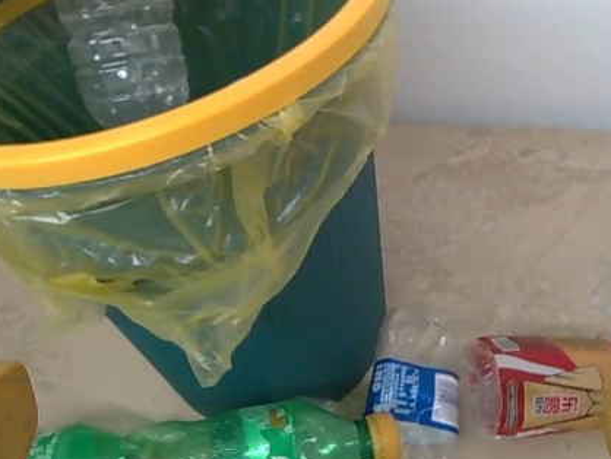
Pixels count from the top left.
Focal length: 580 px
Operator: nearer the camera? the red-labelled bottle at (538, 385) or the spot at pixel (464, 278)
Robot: the red-labelled bottle at (538, 385)
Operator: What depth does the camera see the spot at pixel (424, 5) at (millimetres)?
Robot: 584 mm
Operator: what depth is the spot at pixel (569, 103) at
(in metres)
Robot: 0.606 m
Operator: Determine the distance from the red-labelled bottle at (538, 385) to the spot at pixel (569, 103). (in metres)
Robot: 0.362 m
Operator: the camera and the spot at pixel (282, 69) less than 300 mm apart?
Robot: yes
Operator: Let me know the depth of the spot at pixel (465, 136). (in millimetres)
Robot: 642 mm
